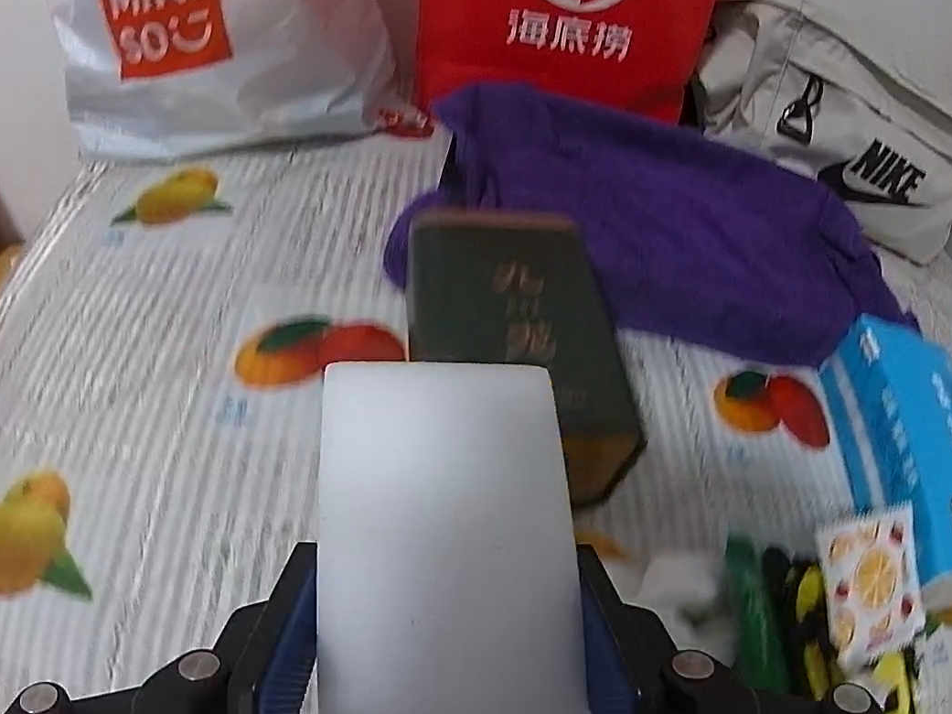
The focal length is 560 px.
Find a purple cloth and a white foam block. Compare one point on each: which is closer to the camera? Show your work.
Purple cloth: at (713, 247), depth ≈ 34.5 cm
White foam block: at (449, 565), depth ≈ 10.0 cm
Depths: 10.0 < 34.5
Closer: white foam block
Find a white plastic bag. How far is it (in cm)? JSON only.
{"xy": [215, 12], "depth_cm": 25.0}
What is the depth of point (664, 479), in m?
0.247
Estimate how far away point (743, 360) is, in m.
0.296
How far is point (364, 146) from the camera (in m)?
0.381
